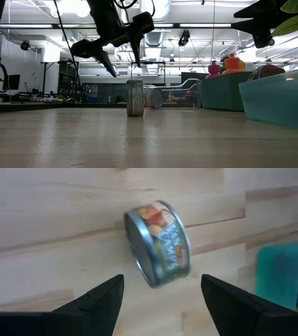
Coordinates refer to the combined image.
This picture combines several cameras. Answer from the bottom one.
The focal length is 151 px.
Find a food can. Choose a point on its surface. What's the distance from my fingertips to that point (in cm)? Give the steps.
Where the fingertips would meet: pixel (164, 280), depth ~ 11.0 cm
Food can: pixel (158, 243), depth ~ 11.8 cm
Ahead = object depth - fingertip depth = 11.8 - 11.0 = 0.8 cm
Right of the fingertips ~ -0.4 cm
Down from the fingertips ~ -2.7 cm
Total distance = sqrt(ahead**2 + right**2 + down**2) = sqrt(0.8**2 + (-0.4)**2 + (-2.7)**2) = 2.8 cm
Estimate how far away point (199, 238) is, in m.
0.230
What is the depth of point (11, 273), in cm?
15.6
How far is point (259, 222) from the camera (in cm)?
27.0
